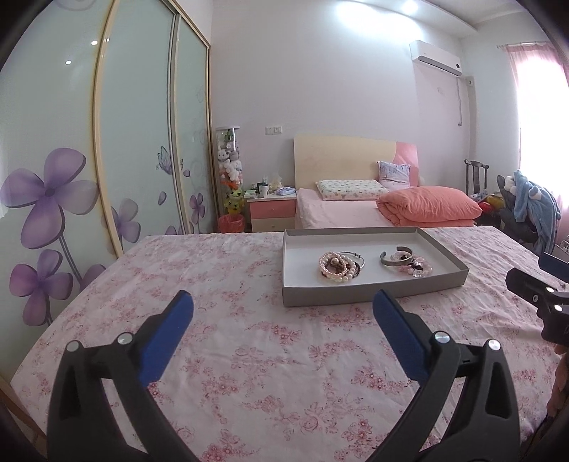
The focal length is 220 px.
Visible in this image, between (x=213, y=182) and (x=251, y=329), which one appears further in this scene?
(x=213, y=182)

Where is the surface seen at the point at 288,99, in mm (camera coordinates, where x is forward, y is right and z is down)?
(2006, 48, -1395)

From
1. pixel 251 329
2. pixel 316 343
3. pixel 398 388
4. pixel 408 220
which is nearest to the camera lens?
pixel 398 388

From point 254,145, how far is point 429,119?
221.0cm

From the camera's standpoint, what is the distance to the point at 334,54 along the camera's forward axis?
1792mm

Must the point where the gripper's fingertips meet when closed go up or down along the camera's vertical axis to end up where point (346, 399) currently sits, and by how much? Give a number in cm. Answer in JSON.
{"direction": "down", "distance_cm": 12.6}

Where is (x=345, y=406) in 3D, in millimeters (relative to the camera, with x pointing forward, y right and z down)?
(150, 58, 164)

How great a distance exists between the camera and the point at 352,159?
2.180 m

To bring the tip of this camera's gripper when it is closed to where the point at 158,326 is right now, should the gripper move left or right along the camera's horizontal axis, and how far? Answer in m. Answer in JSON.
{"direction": "left", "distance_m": 0.051}

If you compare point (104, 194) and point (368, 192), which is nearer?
point (104, 194)

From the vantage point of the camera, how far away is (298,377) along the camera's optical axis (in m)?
0.188

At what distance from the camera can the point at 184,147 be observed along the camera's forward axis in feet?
5.020

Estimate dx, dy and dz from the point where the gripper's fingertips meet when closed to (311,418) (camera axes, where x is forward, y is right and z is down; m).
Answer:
(0.011, 0.025, 0.133)

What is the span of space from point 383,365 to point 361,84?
8.567ft

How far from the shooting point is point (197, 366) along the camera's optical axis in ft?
0.641

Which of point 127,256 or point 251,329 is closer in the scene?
point 251,329

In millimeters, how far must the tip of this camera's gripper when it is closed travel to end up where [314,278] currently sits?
235

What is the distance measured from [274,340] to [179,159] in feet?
5.219

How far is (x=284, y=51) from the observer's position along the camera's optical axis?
178.3 centimetres

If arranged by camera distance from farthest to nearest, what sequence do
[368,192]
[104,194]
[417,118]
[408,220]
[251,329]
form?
1. [417,118]
2. [368,192]
3. [408,220]
4. [104,194]
5. [251,329]

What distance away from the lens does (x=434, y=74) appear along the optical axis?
178.3cm

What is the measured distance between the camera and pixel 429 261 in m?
0.372

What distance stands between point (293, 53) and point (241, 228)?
78.92 inches

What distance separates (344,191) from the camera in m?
1.878

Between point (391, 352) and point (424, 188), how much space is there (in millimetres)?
1520

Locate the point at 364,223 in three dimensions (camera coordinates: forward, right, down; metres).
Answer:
(1.395, 0.539, -0.057)

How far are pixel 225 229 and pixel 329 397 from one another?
77.17 inches
